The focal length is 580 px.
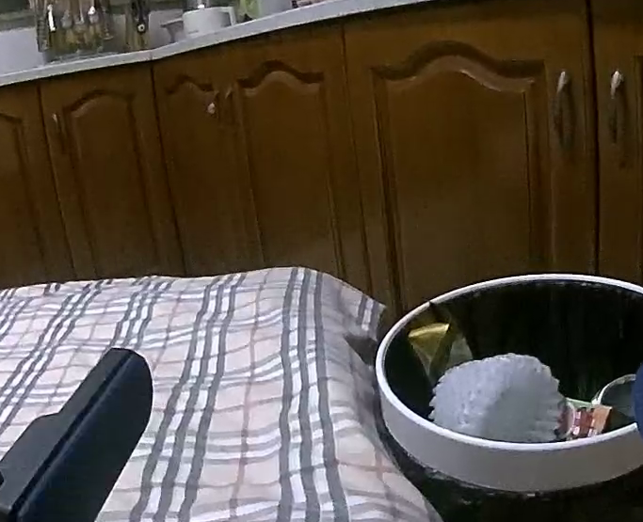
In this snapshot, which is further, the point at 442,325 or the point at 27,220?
the point at 27,220

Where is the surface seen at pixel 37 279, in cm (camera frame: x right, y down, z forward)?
(-82.9, 7.5, 155.0)

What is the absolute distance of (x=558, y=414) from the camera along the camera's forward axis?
30.1 cm

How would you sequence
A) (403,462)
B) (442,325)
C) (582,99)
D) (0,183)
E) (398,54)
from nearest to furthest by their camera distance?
(403,462) < (442,325) < (582,99) < (398,54) < (0,183)

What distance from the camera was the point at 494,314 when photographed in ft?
1.374

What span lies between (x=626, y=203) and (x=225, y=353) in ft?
1.628

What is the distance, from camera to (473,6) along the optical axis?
70.3cm

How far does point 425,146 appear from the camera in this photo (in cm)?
86.2

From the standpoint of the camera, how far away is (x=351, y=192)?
3.428 ft

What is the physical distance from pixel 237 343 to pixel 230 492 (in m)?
0.166

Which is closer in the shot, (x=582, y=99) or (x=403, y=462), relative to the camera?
(x=403, y=462)

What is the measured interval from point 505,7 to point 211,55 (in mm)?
833

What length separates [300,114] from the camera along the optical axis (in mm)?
1094

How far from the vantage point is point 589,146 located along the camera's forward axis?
2.101 feet

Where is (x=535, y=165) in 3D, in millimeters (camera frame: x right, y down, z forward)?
(278, -122, 714)

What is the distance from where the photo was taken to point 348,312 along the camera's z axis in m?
0.551

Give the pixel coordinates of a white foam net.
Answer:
(495,399)

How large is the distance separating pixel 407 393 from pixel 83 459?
275 mm
